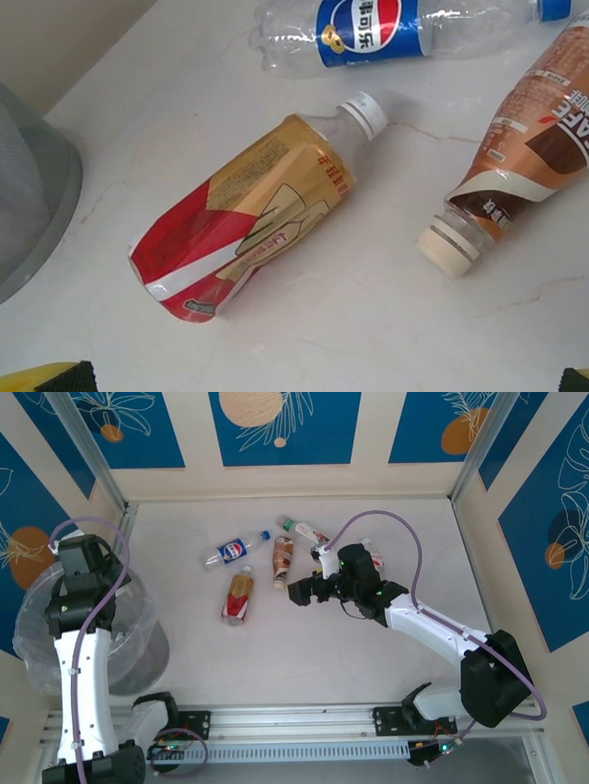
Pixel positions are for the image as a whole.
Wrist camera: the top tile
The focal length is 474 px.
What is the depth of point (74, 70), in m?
0.617
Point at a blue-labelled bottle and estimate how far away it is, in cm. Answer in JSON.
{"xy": [408, 20], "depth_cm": 32.0}
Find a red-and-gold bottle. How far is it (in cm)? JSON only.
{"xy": [243, 219], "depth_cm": 27.5}
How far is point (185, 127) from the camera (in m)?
0.437
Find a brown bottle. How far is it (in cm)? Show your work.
Pixel: (561, 110)
Endpoints: (501, 103), (582, 172)
Size in pixels = √((582 − 501)² + (172 − 103)²) = 106 px
True size ≈ 5.6 cm
Depth = focal length × true size ÷ size in pixels = 474 × 5.6 ÷ 106 = 25.0 cm
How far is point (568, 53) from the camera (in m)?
0.243
